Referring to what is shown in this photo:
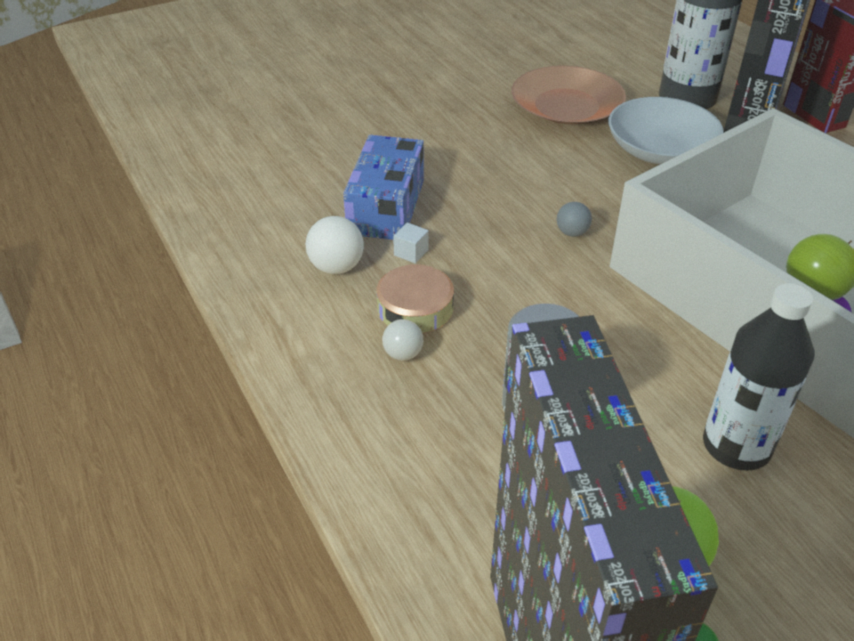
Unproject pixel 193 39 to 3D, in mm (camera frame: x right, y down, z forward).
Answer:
(-392, -471, 1480)

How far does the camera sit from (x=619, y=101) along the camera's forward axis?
4.223 feet

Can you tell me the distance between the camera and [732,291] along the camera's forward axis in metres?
0.90

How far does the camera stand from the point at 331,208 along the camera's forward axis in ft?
3.71

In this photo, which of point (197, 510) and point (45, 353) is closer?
point (197, 510)

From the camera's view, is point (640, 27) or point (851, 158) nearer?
point (851, 158)

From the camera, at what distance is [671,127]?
125.8 centimetres

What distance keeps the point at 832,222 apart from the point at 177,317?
4.386 ft

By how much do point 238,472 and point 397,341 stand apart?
811 millimetres

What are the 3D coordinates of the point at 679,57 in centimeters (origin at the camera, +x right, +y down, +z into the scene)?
(36.2, -37.8, 126.7)

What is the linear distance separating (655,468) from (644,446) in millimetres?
15

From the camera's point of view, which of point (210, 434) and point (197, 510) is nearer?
point (197, 510)

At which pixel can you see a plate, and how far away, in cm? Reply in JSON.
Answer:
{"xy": [567, 93], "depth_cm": 133.7}

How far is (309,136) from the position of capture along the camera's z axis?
49.53 inches

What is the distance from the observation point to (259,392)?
2.962 feet

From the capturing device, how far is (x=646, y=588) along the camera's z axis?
41.4 centimetres

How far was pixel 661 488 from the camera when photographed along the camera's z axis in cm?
45.5

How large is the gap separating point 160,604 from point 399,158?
0.83 meters
